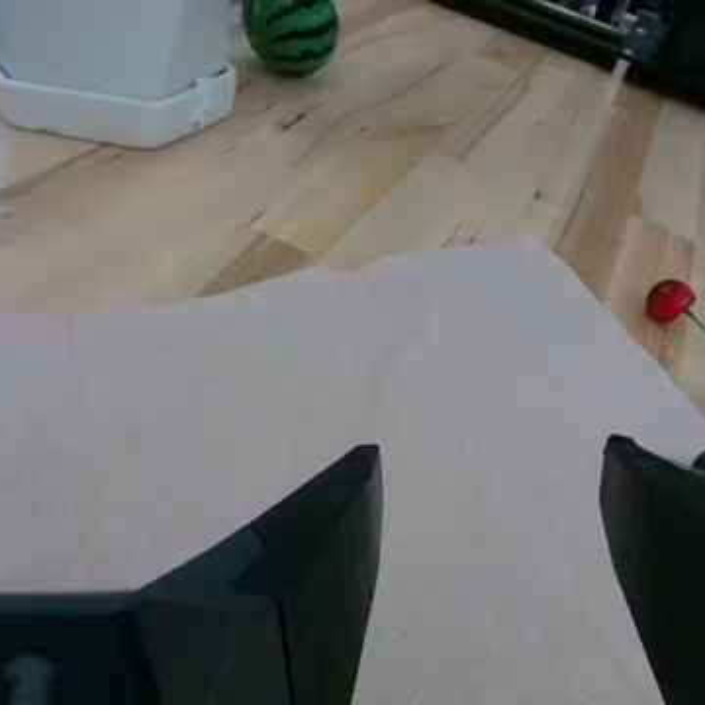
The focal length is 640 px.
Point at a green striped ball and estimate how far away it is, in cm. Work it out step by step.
Pixel: (281, 38)
Endpoints: (249, 38), (335, 38)
Size in the image = 335 - 249 = 86 px
Actual size ≈ 5.6 cm
Depth = focal length · actual size / size in the image = 640 · 5.6 / 86 = 41.7 cm
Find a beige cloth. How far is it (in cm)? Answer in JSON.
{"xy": [38, 451], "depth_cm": 19.2}
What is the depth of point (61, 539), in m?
0.174
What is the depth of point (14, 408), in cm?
20.0
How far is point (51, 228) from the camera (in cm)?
26.7
